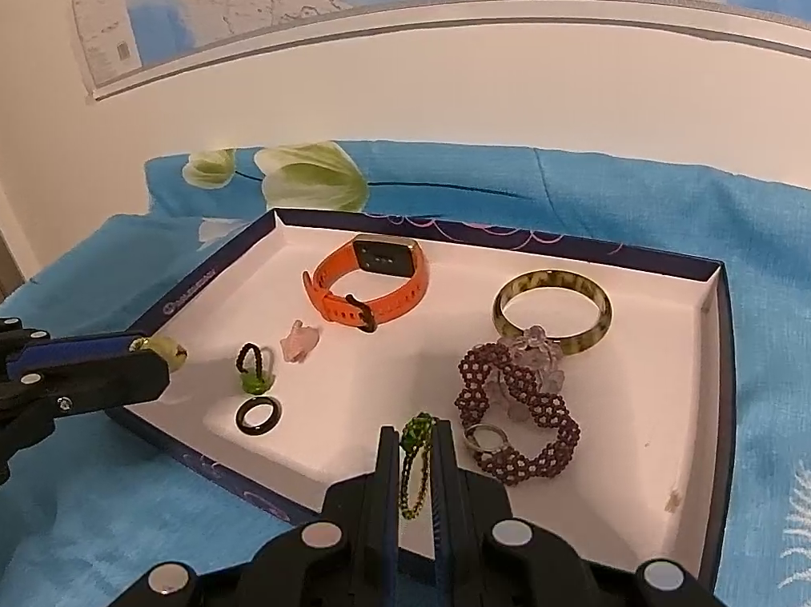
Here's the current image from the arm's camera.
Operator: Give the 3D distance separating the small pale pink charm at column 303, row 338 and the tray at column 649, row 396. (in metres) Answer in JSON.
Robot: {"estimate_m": 0.175}
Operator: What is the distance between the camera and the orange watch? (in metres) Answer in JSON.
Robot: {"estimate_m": 0.292}
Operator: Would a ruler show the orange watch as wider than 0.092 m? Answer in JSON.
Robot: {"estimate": false}
